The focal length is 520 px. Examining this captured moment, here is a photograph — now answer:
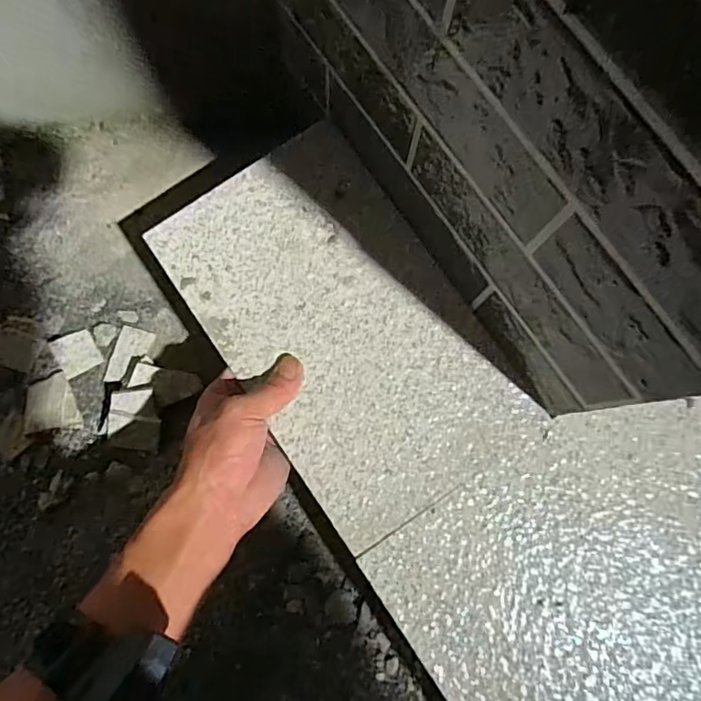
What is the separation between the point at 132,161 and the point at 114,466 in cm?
30.5

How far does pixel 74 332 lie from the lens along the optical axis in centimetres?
47.5

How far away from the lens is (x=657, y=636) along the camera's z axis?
0.362 meters

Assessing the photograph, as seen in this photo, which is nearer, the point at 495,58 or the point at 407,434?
the point at 495,58

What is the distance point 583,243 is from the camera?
0.794 ft

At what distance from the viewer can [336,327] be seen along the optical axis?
401mm

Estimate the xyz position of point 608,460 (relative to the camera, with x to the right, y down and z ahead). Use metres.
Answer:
(0.192, 0.082, 0.389)

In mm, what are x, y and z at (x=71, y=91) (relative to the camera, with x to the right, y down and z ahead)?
(-270, -250, 500)

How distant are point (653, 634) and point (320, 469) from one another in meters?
0.258

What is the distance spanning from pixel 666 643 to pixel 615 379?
215 mm

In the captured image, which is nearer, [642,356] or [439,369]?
[642,356]

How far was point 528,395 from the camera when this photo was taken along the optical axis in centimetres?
39.3

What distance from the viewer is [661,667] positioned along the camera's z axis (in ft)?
1.172

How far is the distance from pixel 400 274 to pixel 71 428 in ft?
1.081

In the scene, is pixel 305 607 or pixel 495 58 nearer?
pixel 495 58

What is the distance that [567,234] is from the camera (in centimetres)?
24.8

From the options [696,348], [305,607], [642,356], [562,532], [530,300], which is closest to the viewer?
[696,348]

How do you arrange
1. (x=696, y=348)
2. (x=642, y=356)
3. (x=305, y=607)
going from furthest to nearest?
(x=305, y=607), (x=642, y=356), (x=696, y=348)

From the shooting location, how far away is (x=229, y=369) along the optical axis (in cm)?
39.6

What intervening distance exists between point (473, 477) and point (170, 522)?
8.45 inches

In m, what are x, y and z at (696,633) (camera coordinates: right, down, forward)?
(0.241, 0.197, 0.364)

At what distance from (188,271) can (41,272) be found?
19.2 centimetres

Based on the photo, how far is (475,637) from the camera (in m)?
0.365
